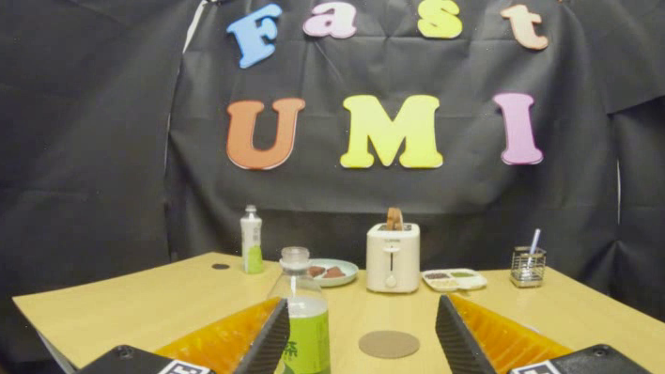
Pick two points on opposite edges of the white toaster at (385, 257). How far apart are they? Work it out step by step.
True span ≈ 12.0 cm
Edges: (366, 257), (419, 257)
Span in the image = 419 - 366 = 53 px
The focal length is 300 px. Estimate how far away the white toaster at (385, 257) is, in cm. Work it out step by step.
Distance from the camera = focal length · true span / span in the image = 300 · 12.0 / 53 = 67.9 cm
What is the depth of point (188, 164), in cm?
103.1
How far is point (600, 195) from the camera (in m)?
0.862
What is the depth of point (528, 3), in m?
1.013
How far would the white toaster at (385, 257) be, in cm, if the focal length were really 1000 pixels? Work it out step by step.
Distance from the camera = focal length · true span / span in the image = 1000 · 12.0 / 53 = 226.4 cm
